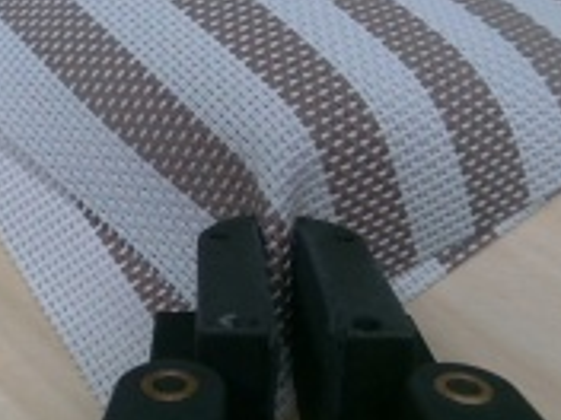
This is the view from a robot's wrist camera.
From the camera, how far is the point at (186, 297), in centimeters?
Maybe 9.9 centimeters.
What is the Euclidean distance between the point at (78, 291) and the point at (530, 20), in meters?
Best guess: 0.102 meters.
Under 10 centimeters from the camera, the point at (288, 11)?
No
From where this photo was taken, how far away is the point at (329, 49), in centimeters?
Somewhere near 13.1 centimeters.
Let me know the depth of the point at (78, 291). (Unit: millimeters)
The depth is 116 millimeters.
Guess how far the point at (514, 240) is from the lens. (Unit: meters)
I'd say 0.128 meters.
